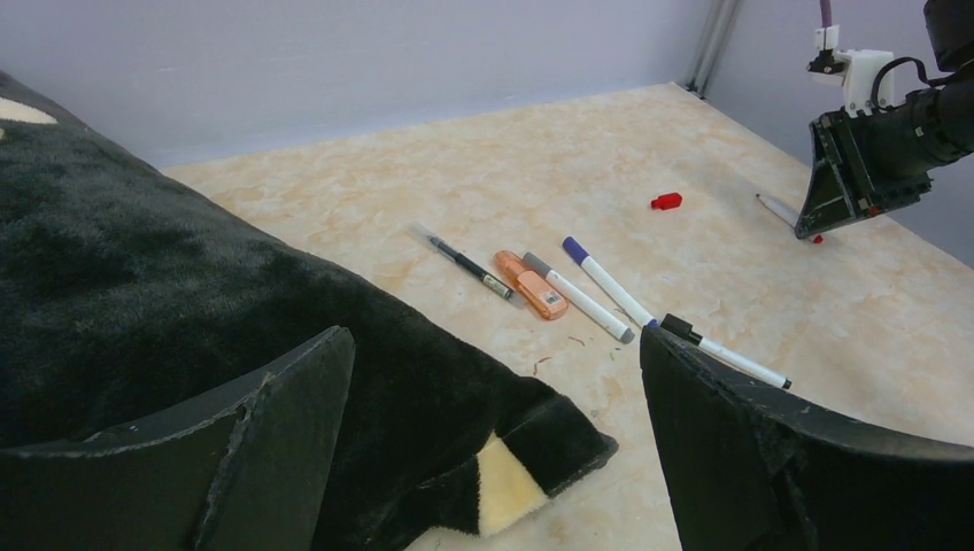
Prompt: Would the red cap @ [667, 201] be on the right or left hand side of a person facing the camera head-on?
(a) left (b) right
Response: (a)

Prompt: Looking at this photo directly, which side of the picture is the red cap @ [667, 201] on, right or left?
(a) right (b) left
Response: (a)

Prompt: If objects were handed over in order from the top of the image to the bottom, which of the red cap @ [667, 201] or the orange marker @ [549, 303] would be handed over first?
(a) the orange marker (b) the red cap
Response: (b)

